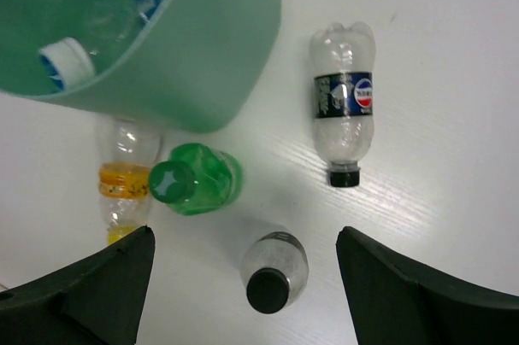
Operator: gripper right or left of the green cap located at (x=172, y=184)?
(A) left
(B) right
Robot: B
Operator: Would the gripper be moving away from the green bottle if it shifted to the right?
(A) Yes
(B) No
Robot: A
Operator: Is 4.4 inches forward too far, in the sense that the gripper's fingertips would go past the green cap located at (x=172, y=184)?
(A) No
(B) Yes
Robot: B
